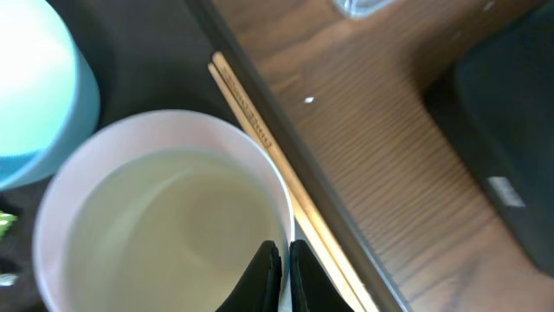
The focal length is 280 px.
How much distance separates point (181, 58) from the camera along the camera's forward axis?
0.193 metres

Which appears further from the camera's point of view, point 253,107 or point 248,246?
point 253,107

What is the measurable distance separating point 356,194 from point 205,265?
0.355ft

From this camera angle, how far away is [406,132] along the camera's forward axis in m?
0.206

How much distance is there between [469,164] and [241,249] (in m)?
0.170

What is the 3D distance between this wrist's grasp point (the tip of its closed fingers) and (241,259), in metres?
0.076

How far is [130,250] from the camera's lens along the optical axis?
5.60 inches

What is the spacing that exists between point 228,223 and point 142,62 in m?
0.123

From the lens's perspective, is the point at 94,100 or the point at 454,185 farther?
the point at 454,185

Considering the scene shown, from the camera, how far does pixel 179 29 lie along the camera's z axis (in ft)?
0.640

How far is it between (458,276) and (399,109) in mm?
125

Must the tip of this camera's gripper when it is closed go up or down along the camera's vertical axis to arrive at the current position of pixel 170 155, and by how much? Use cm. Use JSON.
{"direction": "up", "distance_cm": 3.4}

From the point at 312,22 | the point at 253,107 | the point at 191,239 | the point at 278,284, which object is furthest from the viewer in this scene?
the point at 312,22

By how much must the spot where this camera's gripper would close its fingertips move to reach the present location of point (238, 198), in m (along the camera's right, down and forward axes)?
(-0.023, -0.010, 0.070)

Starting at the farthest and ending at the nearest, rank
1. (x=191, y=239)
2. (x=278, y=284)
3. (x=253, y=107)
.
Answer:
(x=253, y=107) → (x=191, y=239) → (x=278, y=284)

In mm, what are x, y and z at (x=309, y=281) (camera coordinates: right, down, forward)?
(7, 29, 65)

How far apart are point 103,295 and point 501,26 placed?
0.325m

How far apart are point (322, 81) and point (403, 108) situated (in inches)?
2.52

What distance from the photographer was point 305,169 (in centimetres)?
19.2

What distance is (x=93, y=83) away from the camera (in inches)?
6.73

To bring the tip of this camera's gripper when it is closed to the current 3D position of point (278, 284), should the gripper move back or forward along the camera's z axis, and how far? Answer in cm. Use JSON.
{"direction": "back", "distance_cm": 2.9}

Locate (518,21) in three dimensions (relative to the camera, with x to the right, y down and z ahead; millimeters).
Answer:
(162, -92, 188)

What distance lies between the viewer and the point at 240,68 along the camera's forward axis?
194 millimetres

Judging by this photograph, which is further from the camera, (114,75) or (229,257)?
(114,75)

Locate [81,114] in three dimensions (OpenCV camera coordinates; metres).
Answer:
(-0.106, -0.023, 0.150)

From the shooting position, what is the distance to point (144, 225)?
150 mm

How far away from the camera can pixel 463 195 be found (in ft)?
0.669
